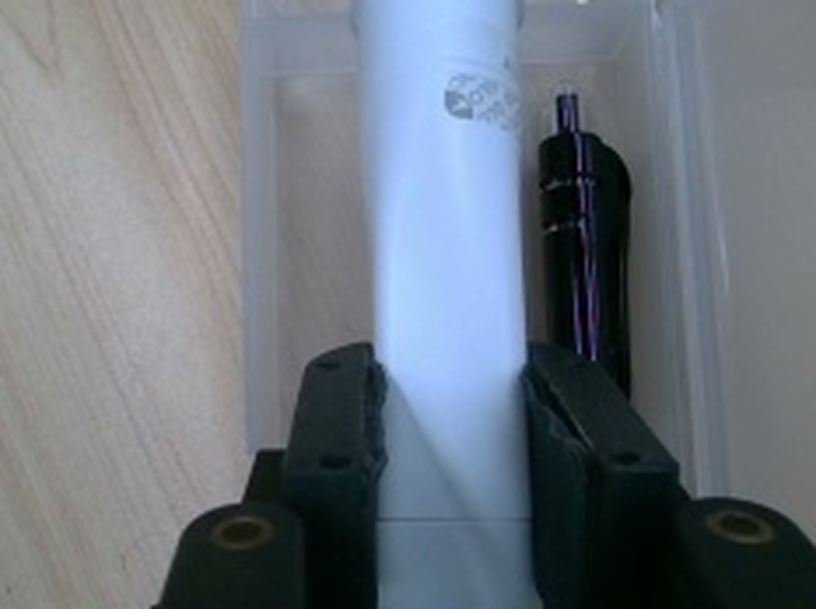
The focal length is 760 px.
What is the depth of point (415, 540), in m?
0.089
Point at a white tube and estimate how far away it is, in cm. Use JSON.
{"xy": [439, 1], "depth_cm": 10.5}
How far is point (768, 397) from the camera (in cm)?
14.2
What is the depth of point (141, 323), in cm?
14.7
